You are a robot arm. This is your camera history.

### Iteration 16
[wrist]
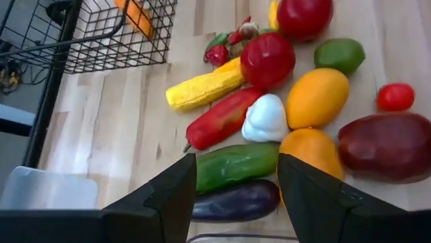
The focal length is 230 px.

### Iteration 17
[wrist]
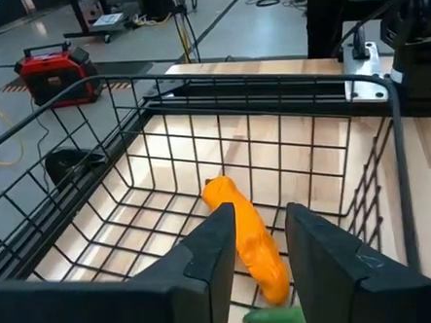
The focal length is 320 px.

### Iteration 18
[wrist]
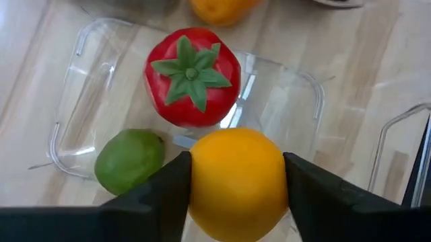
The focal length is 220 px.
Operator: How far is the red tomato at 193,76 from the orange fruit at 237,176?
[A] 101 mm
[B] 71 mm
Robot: B
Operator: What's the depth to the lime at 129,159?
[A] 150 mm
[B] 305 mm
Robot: A
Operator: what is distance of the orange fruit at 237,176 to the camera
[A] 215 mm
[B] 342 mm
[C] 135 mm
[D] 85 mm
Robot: D
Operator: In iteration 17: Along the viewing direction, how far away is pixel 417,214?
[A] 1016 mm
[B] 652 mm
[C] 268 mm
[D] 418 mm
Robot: C
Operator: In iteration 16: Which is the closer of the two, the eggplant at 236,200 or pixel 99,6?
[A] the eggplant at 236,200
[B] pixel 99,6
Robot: A
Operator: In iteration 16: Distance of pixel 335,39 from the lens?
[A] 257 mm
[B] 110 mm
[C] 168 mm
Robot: A
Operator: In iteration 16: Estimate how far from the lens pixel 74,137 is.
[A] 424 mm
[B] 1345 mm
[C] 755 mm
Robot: A
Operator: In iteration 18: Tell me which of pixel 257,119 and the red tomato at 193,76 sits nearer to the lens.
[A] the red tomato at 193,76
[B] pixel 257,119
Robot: A
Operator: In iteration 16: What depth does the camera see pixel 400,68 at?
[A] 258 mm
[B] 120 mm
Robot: A
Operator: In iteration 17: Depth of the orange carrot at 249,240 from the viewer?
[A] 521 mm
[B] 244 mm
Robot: B
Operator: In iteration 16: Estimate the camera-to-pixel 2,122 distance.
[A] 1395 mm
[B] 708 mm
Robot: A
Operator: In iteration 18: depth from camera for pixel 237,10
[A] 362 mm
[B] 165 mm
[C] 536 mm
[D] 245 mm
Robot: B
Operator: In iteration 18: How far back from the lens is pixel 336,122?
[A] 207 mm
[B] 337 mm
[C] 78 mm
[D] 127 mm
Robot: A
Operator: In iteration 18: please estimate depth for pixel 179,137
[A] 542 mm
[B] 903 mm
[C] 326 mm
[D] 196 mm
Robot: D
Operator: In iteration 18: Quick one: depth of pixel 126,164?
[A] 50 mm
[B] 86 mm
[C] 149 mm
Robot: C
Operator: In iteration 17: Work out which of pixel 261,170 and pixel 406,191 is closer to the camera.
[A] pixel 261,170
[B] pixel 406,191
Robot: B
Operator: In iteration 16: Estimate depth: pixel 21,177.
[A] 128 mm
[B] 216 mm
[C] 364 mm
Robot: C
